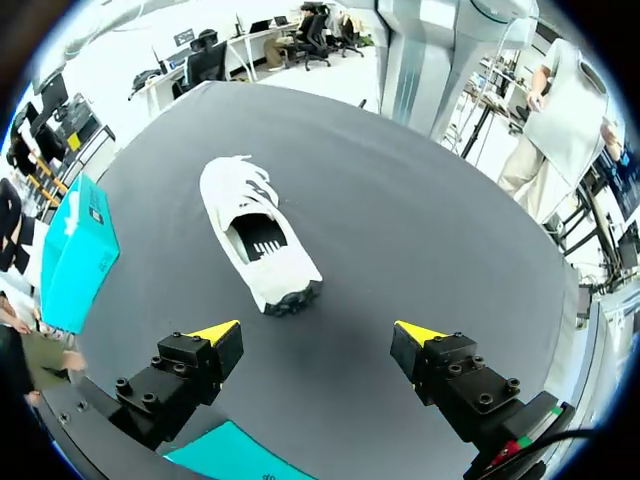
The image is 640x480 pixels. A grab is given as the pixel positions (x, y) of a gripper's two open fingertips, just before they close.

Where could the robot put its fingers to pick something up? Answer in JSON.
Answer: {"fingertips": [[211, 232], [276, 199]]}

